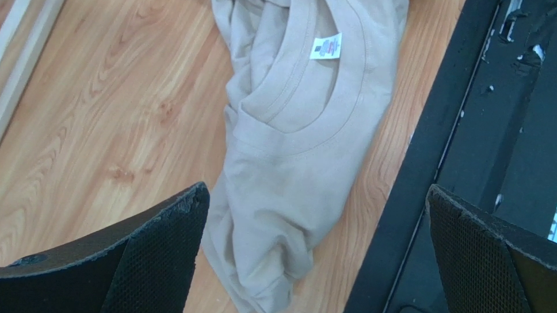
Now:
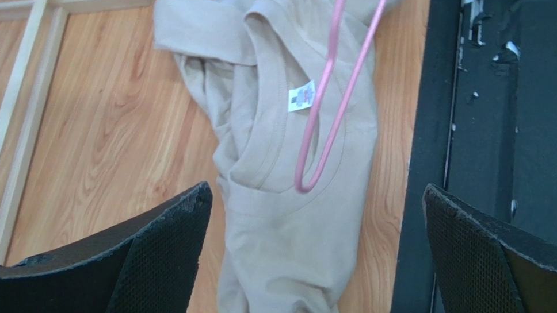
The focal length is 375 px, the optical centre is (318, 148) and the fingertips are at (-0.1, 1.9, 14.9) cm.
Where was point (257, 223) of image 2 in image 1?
[258, 155]
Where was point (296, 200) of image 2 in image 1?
[298, 144]
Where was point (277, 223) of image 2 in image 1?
[276, 160]
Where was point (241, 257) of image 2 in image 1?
[236, 182]
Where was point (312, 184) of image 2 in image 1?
[317, 133]
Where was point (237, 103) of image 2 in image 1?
[261, 39]
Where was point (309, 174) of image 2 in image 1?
[317, 123]
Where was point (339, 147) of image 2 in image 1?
[351, 104]
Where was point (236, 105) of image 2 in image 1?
[259, 41]
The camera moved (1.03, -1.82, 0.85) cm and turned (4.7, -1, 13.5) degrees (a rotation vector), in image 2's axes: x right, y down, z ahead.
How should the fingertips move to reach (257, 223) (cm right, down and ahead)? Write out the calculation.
Same point in image 1: (258, 155)
Lens distortion: small
Corrected for the turn = (258, 155) rotated by (-4.7, 1, -13.5) degrees = (271, 199)
Parallax in y = 199 − 223 = -24 px
Pixels from centre = 199 − 148 = 51 px
Depth = (focal length × move down − pixels from centre × move ahead) ÷ parallax = (375 × (-1.82) − 51 × 0.85) ÷ (-24) = (-682.5 − 43.35) ÷ (-24) = -725.85 ÷ (-24) = 30.2 cm
Right of the camera = (x − centre x) × depth ÷ focal length = (257 − 318) × 30.2 ÷ 375 = -4.9 cm
Down from the camera = (y − centre y) × depth ÷ focal length = (223 − 148) × 30.2 ÷ 375 = 6.0 cm
From the fingertips = (right, down, depth) − fingertips = (-4.9, 6.0, 30.2) − (-0.1, 1.9, 14.9) = (-4.8, 4.1, 15.3) cm
Between the fingers? no
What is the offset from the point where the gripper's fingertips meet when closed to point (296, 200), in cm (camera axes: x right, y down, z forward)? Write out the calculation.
Same point in image 1: (298, 144)
Lens distortion: small
Corrected for the turn = (298, 144) rotated by (-4.7, 1, -13.5) degrees = (308, 179)
Parallax in y = 179 − 200 = -21 px
Pixels from centre = 179 − 148 = 31 px
Depth = (focal length × move down − pixels from centre × move ahead) ÷ parallax = (375 × (-1.82) − 31 × 0.85) ÷ (-21) = (-682.5 − 26.35) ÷ (-21) = -708.85 ÷ (-21) = 33.8 cm
Right of the camera = (x − centre x) × depth ÷ focal length = (296 − 318) × 33.8 ÷ 375 = -2.0 cm
Down from the camera = (y − centre y) × depth ÷ focal length = (200 − 148) × 33.8 ÷ 375 = 4.7 cm
From the fingertips = (right, down, depth) − fingertips = (-2.0, 4.7, 33.8) − (-0.1, 1.9, 14.9) = (-1.9, 2.8, 18.9) cm
Between the fingers? no
